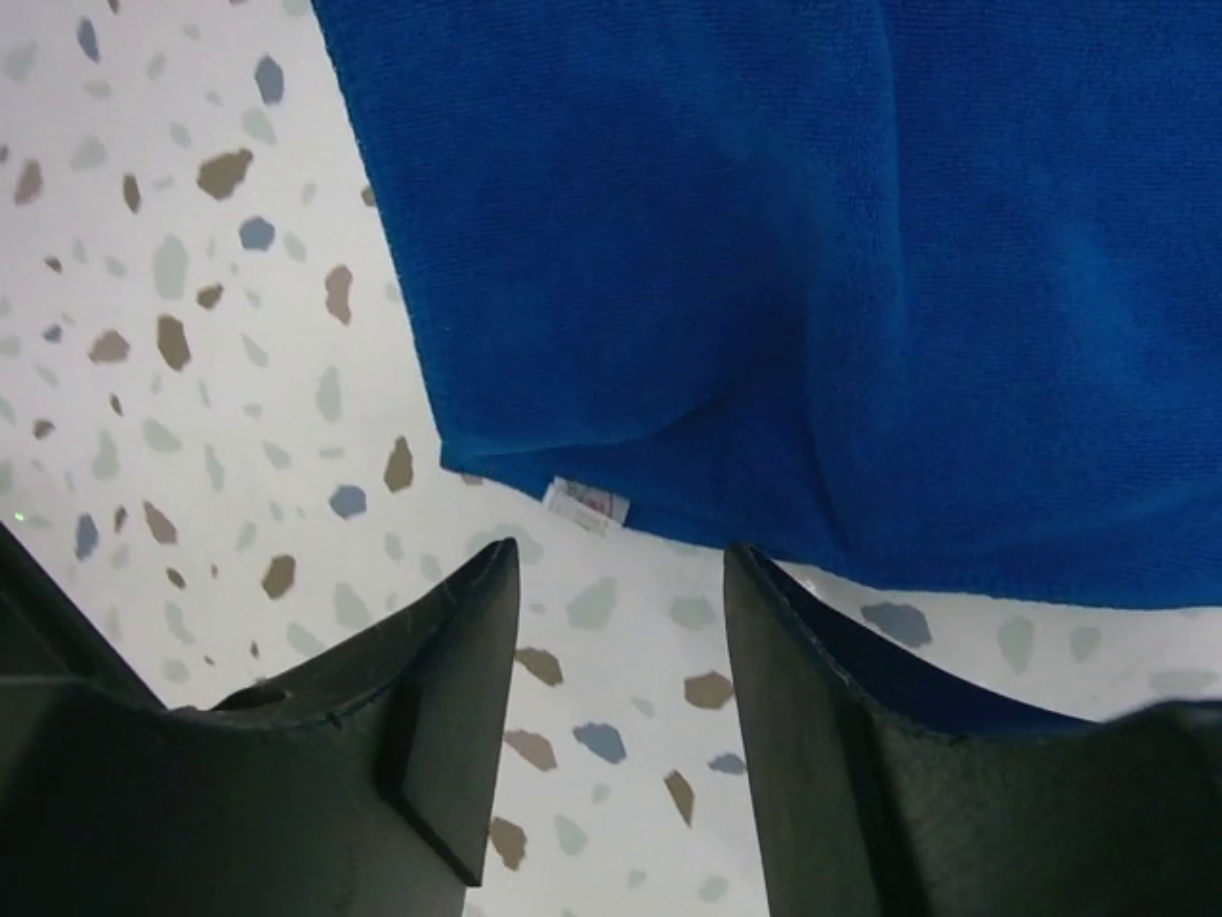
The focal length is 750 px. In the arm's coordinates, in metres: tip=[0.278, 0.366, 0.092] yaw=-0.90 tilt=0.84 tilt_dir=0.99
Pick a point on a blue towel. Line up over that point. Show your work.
Blue towel: at (842, 281)
Going straight down, the gripper lands at: (699, 512)
Offset right in the picture ≈ 0.039 m
Offset up in the picture ≈ 0.060 m
Picture right, in the arm's axes = (cos(yaw), sin(yaw)) = (cos(-0.90), sin(-0.90)) = (0.622, -0.783)
Picture up, in the arm's axes = (-sin(yaw), cos(yaw)) = (0.783, 0.622)
Move = offset right × picture right + offset up × picture up = 0.039 × (0.622, -0.783) + 0.060 × (0.783, 0.622) = (0.071, 0.007) m
New position = tip + move = (0.278, 0.366) + (0.071, 0.007) = (0.349, 0.373) m
Length of the move = √(0.071² + 0.007²) = 0.071 m
Lined up before the move (within 0.02 m)? 0.071 ≥ 0.02, so no
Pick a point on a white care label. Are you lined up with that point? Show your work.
White care label: at (592, 507)
Going straight down, the gripper lands at: (699, 512)
Offset right in the picture ≈ -0.036 m
Offset up in the picture ≈ -0.002 m
Picture right, in the arm's axes = (cos(yaw), sin(yaw)) = (cos(-0.90), sin(-0.90)) = (0.622, -0.783)
Picture up, in the arm's axes = (-sin(yaw), cos(yaw)) = (0.783, 0.622)
Move = offset right × picture right + offset up × picture up = -0.036 × (0.622, -0.783) + (-0.002) × (0.783, 0.622) = (-0.024, 0.027) m
New position = tip + move = (0.278, 0.366) + (-0.024, 0.027) = (0.254, 0.393) m
Length of the move = √((-0.024)² + 0.027²) = 0.036 m
Lined up (within 0.02 m)? 0.036 ≥ 0.02, so no
